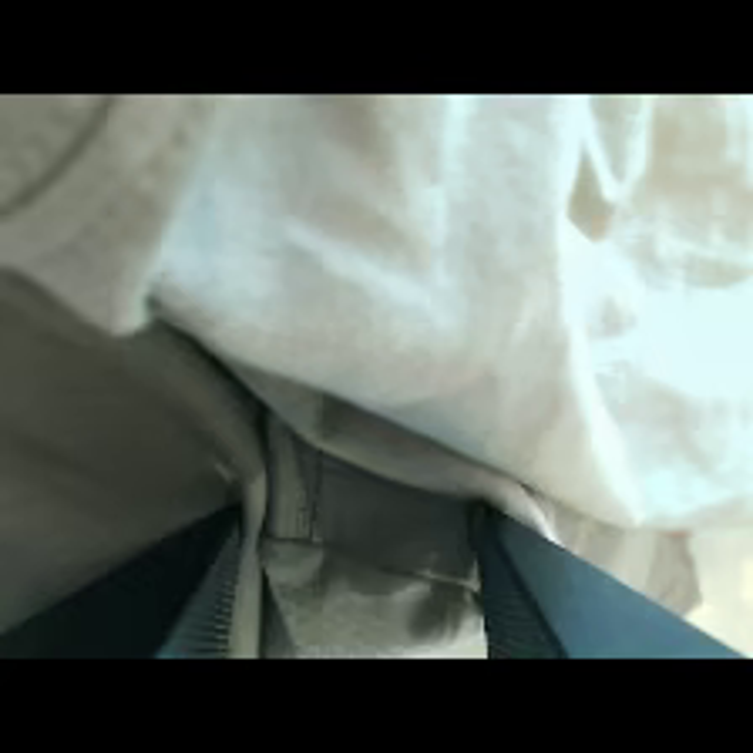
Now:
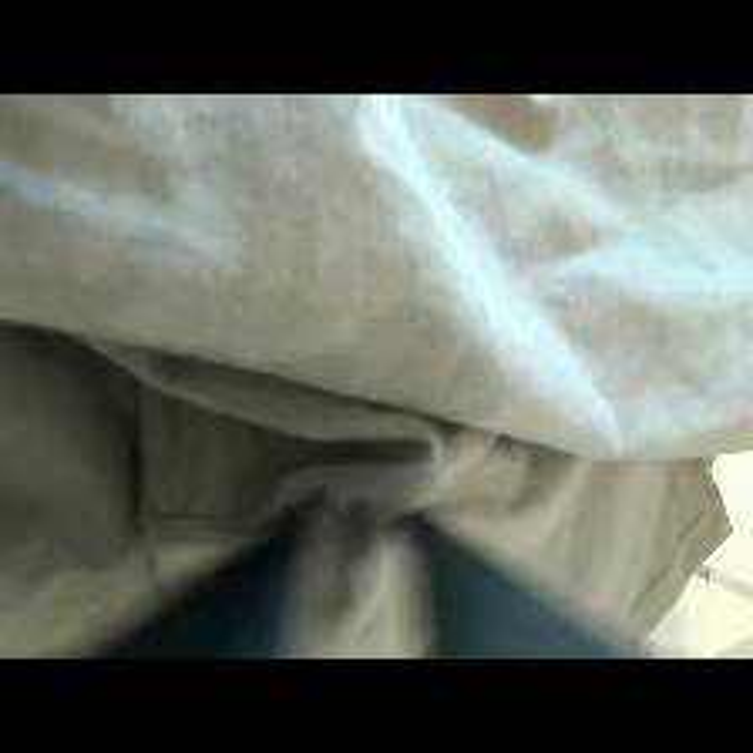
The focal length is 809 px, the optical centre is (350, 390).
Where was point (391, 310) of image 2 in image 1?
[543, 383]
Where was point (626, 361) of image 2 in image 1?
[657, 434]
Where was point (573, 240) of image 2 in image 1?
[623, 318]
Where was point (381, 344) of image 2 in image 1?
[526, 412]
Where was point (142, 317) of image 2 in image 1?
[370, 377]
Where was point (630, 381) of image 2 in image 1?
[658, 453]
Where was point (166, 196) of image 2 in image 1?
[415, 270]
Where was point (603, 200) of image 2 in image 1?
[646, 283]
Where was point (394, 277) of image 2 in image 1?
[553, 353]
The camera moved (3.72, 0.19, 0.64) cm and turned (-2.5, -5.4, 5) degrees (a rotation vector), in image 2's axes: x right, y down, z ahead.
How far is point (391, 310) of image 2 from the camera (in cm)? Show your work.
Same point in image 1: (543, 383)
Lens distortion: small
With the camera's turn undone = (543, 383) rotated by (2.5, 5.4, -5) degrees = (623, 326)
Parallax in x = 623 − 391 = 232 px
Pixels from centre = 623 − 350 = 273 px
Depth = (focal length × move right − pixels from centre × move ahead) ÷ parallax = (809 × 3.72 − 273 × 0.64) ÷ 232 = (3009.48 − 174.72) ÷ 232 = 2834.76 ÷ 232 = 12.2 cm
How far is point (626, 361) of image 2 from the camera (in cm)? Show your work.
Same point in image 1: (657, 434)
Lens distortion: small
With the camera's turn undone = (657, 434) rotated by (2.5, 5.4, -5) degrees = (749, 368)
Parallax in x = 749 − 626 = 123 px
Pixels from centre = 749 − 350 = 399 px
Depth = (focal length × move right − pixels from centre × move ahead) ÷ parallax = (809 × 3.72 − 399 × 0.64) ÷ 123 = (3009.48 − 255.36) ÷ 123 = 2754.12 ÷ 123 = 22.4 cm
